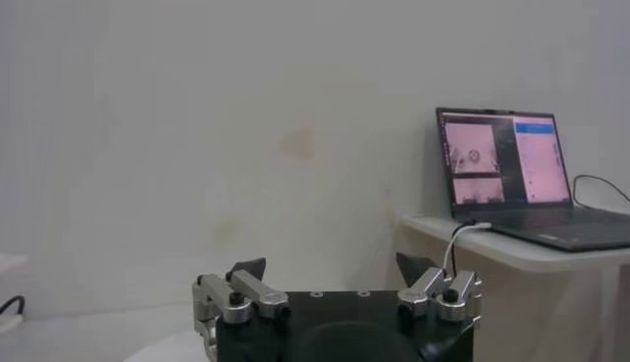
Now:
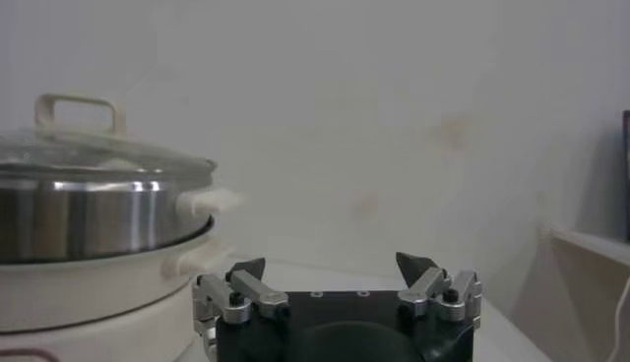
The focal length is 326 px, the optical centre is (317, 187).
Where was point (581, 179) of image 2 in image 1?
[414, 171]
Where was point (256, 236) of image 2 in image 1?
[103, 288]
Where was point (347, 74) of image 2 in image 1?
[178, 99]
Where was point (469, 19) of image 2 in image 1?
[291, 37]
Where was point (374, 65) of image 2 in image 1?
[205, 88]
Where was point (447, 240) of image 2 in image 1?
[310, 248]
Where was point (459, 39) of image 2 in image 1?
[285, 57]
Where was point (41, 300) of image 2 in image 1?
out of view
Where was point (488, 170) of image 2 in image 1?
[335, 175]
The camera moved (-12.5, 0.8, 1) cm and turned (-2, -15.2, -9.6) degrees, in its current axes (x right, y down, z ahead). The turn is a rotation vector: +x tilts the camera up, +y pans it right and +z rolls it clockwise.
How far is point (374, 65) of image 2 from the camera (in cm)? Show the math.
Same point in image 1: (205, 88)
Lens distortion: small
With the camera's turn undone = (205, 88) rotated by (2, 15.2, 9.6) degrees = (312, 71)
Shift in x = 312 - 374 = -62 px
Pixels from centre = 312 - 317 = -5 px
Depth = (focal length · move right - pixels from centre · move ahead) / shift = (326 · (-12.5) - (-5) · 1) / (-62) = (-4075 - (-5)) / (-62) = -4070 / (-62) = 65.6 cm
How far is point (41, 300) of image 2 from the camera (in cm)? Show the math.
Same point in image 1: out of view, so can't triangulate
Depth by eye ≈ 24.5 cm
